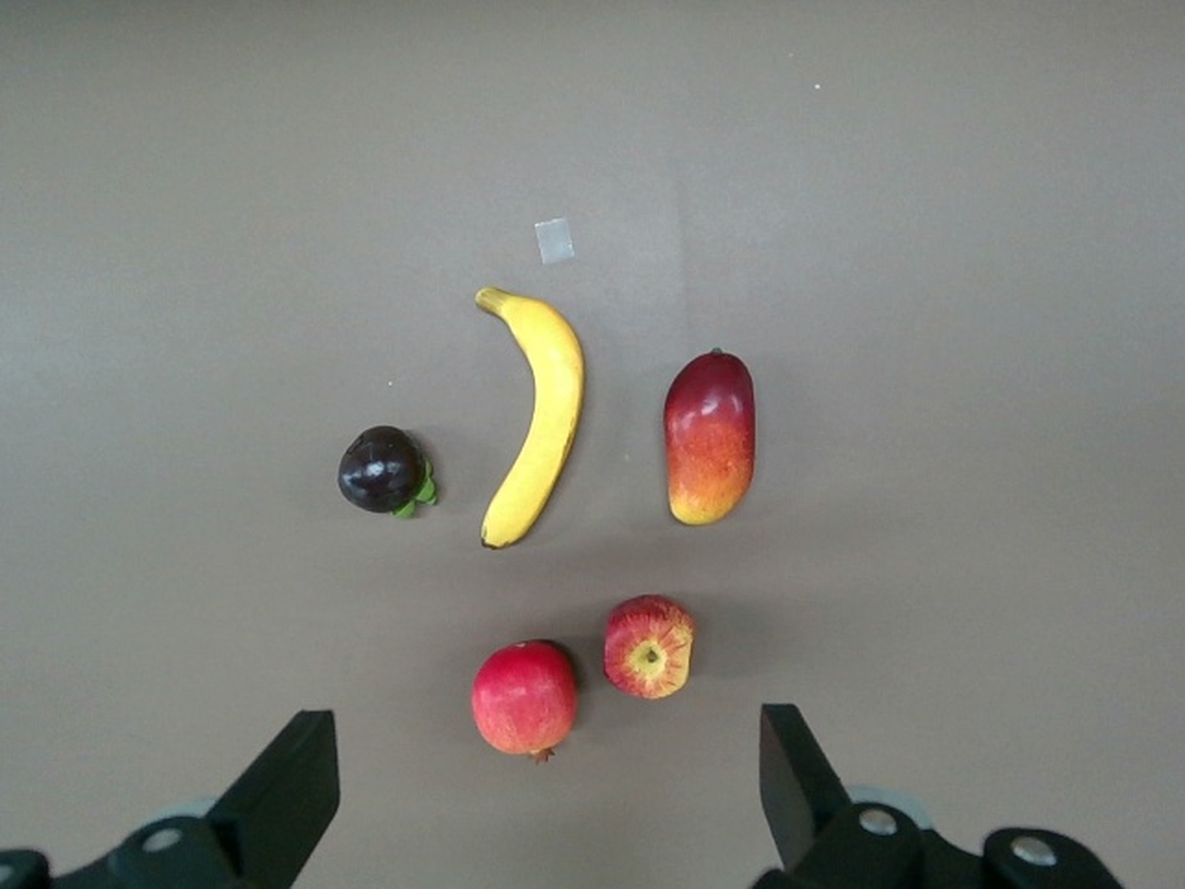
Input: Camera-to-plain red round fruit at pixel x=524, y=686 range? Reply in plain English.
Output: The estimated depth of the plain red round fruit at pixel x=524, y=686 from the camera is 50.3 cm.
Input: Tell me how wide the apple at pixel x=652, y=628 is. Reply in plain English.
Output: From the image, the width of the apple at pixel x=652, y=628 is estimated at 6.0 cm.
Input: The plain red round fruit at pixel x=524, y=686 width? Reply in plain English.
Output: A grasp on the plain red round fruit at pixel x=524, y=686 requires a jaw opening of about 7.4 cm.
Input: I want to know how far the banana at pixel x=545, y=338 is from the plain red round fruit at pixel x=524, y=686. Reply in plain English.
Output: The banana at pixel x=545, y=338 and the plain red round fruit at pixel x=524, y=686 are 24.5 cm apart.
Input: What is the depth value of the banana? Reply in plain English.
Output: The banana sits 50.7 cm from the camera.
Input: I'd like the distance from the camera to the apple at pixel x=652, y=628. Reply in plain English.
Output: The estimated depth of the apple at pixel x=652, y=628 from the camera is 49.3 cm.
